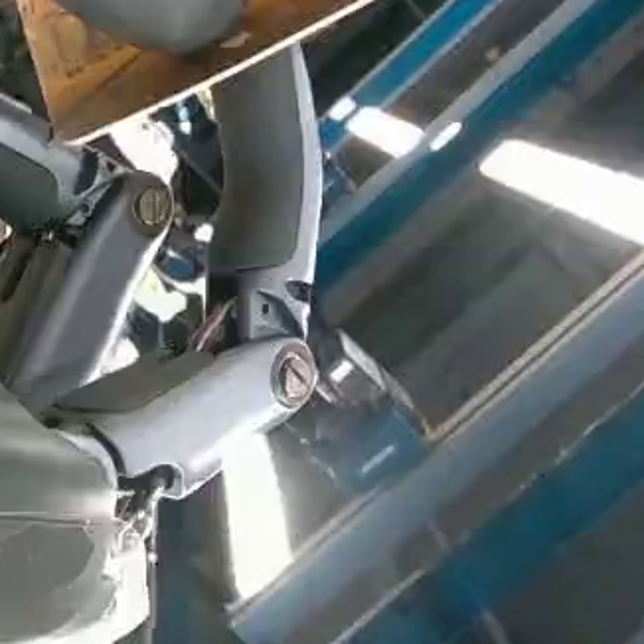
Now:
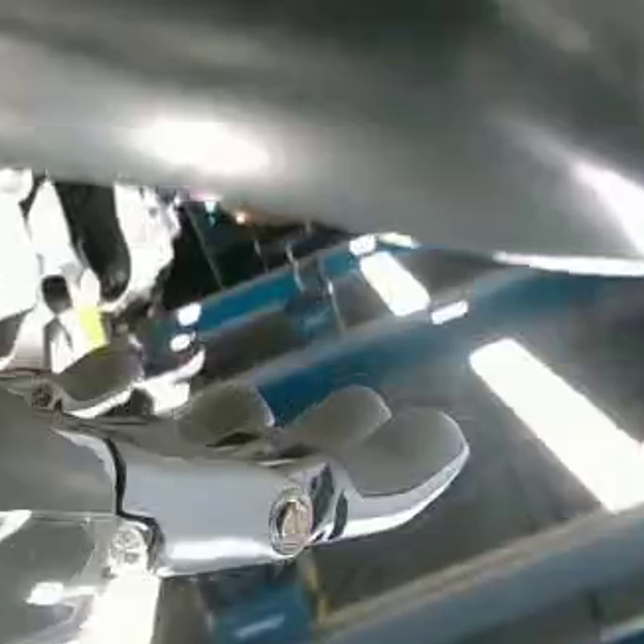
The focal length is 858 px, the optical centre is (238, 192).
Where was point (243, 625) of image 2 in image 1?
[364, 463]
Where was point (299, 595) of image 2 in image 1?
[403, 420]
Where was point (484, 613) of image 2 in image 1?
[570, 377]
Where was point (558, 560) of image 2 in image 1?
[619, 307]
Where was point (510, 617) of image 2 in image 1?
[593, 372]
